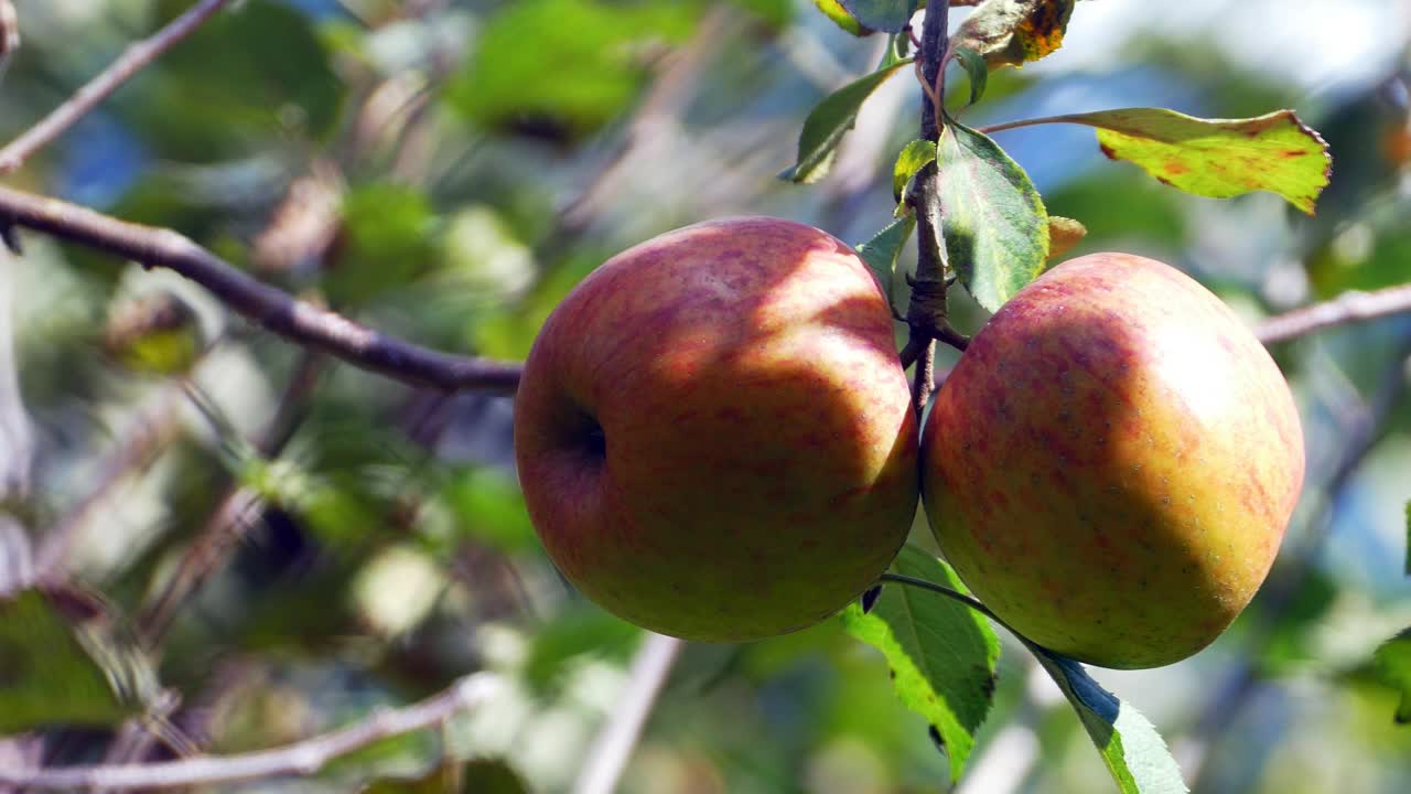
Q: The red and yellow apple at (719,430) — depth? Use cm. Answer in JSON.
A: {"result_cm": 30.1}
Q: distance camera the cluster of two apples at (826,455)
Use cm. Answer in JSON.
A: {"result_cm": 30.3}
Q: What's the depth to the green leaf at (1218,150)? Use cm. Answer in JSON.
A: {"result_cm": 32.9}
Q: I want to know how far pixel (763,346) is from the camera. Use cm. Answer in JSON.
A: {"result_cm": 30.7}
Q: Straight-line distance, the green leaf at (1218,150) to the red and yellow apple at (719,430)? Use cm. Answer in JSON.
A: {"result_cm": 10.6}
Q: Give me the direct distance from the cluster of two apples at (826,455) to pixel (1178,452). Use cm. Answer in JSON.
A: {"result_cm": 5.7}
